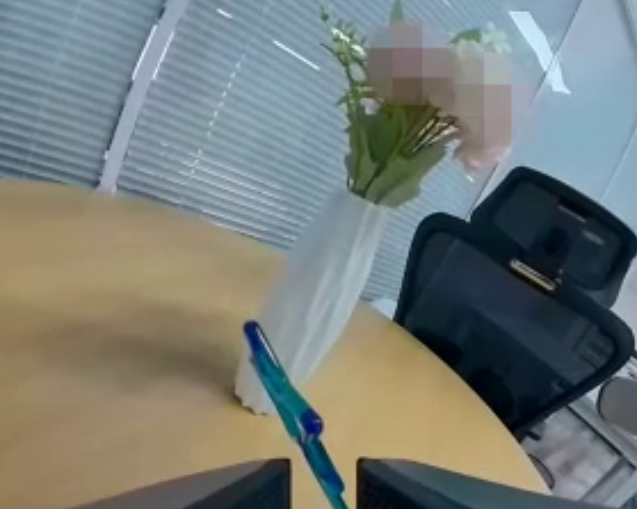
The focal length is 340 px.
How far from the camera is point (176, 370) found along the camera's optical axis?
0.302 meters

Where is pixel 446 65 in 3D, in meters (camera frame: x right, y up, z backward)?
(0.065, 0.100, -0.163)

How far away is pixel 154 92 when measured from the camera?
653mm

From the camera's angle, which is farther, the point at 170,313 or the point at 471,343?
the point at 471,343

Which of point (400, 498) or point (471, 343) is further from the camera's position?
point (471, 343)

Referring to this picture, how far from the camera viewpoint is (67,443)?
18.3 centimetres

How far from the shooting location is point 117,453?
0.648 ft

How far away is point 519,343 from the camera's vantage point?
2.116ft

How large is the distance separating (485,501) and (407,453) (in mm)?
325

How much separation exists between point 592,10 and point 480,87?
66.74 inches

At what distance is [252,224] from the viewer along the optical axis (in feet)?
2.886

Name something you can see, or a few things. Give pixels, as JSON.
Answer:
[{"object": "stick", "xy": [295, 425]}]

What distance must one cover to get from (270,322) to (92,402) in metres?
0.154

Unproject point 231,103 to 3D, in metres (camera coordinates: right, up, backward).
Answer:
(-0.192, 0.335, -0.734)

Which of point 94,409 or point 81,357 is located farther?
point 81,357

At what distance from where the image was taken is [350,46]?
17.7 centimetres

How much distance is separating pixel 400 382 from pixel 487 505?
46.1cm

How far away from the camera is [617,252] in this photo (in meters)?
0.532
